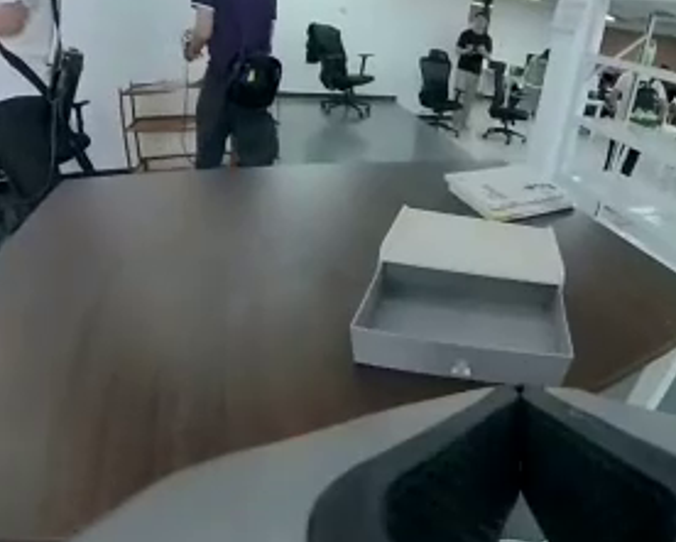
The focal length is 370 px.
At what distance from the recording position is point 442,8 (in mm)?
4512

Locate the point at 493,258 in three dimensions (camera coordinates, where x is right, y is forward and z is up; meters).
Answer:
(0.205, 0.473, 0.013)

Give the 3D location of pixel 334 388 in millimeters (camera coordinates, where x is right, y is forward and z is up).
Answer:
(-8, 425, -128)

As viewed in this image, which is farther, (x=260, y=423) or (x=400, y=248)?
(x=400, y=248)

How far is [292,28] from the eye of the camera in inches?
178.47

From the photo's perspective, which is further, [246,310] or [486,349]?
[246,310]

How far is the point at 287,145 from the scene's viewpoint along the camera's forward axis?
365.9 centimetres

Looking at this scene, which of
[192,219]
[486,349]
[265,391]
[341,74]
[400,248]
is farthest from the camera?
[341,74]

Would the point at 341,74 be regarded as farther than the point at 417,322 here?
Yes

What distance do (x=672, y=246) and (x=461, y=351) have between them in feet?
7.635

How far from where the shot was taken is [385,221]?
0.726 m

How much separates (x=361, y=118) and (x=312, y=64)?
1.140 meters

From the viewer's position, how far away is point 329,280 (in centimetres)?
58.3

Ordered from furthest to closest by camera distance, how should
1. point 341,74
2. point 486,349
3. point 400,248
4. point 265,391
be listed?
point 341,74
point 400,248
point 265,391
point 486,349

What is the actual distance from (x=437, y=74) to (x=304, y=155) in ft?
8.715

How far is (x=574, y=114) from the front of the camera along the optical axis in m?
2.021

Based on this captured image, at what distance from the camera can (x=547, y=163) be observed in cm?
229.8

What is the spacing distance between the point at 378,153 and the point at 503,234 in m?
3.271

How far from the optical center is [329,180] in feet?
2.951

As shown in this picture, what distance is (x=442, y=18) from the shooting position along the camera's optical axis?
4.598 metres

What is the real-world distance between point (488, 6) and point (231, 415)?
20.059ft

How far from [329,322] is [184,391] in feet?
0.616

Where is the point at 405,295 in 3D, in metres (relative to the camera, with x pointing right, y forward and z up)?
(0.091, 0.525, -0.035)
